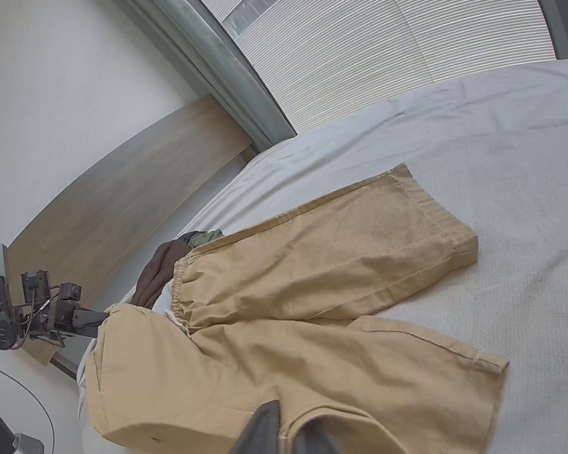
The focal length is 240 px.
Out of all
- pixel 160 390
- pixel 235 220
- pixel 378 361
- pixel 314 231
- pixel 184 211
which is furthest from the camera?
pixel 184 211

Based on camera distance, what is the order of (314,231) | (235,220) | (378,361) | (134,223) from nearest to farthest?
(378,361) < (314,231) < (235,220) < (134,223)

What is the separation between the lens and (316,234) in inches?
14.13

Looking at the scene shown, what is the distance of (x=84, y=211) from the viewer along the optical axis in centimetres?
80.1

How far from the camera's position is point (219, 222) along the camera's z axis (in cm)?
73.4

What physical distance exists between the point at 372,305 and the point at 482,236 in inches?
5.01

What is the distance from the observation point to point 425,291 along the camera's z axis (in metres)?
0.18

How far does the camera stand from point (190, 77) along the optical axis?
126.8 centimetres

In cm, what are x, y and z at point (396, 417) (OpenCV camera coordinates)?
(7.4, 11.7, 11.3)

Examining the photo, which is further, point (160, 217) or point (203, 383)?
point (160, 217)

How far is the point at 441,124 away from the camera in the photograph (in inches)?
17.31

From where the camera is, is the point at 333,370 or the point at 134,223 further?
the point at 134,223

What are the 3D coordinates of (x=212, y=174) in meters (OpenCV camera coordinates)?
(-0.369, -0.282, 1.238)

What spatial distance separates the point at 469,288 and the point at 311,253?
0.657ft

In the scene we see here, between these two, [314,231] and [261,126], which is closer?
[314,231]

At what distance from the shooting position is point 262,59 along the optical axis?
3.931 ft

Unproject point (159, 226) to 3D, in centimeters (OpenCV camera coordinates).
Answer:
(-55.8, -1.9, 102.2)

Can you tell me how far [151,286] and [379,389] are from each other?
0.54 metres

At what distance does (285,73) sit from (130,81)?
31.50 inches

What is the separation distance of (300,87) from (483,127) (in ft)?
3.42

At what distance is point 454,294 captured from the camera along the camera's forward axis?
165mm

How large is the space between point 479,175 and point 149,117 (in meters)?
1.35

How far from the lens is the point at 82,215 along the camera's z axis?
2.607 ft
